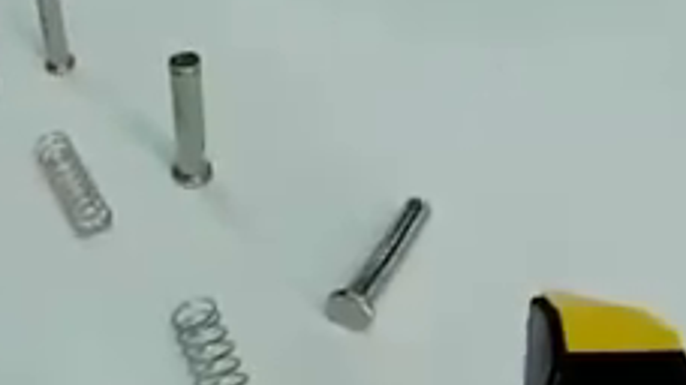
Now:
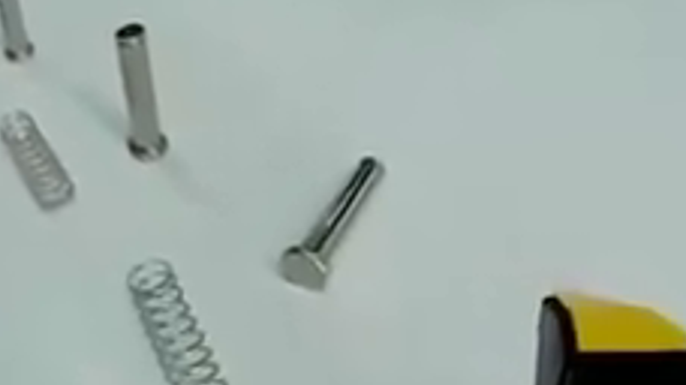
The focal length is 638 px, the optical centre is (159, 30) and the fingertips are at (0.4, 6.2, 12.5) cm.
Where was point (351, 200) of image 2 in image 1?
[398, 241]
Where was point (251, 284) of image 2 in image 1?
[296, 323]
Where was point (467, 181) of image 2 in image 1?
[509, 224]
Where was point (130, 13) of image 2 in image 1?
[184, 39]
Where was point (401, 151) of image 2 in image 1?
[443, 189]
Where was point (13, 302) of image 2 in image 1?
[48, 331]
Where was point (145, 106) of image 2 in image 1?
[194, 134]
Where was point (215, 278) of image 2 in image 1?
[259, 316]
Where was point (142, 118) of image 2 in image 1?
[189, 145]
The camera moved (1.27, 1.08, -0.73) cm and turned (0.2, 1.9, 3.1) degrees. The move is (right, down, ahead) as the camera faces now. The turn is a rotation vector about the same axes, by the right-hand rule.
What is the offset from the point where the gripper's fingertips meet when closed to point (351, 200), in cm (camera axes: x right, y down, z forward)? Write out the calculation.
Same point in image 1: (398, 241)
Lens distortion: too large to triangulate
Depth ≈ 21.9 cm
Right of the camera ≈ 7.0 cm
Down from the camera ≈ 6.2 cm
From the fingertips = (right, down, depth) − fingertips = (7.0, 6.2, 21.9) − (0.4, 6.2, 12.5) = (6.6, 0.0, 9.4) cm
Would closing now pinch that exact spot? no
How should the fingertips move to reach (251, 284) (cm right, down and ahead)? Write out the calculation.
Same point in image 1: (296, 323)
Lens distortion: too large to triangulate
Depth ≈ 20.0 cm
Right of the camera ≈ 3.1 cm
Down from the camera ≈ 8.5 cm
From the fingertips = (right, down, depth) − fingertips = (3.1, 8.5, 20.0) − (0.4, 6.2, 12.5) = (2.7, 2.3, 7.5) cm
Would closing now pinch that exact spot? no
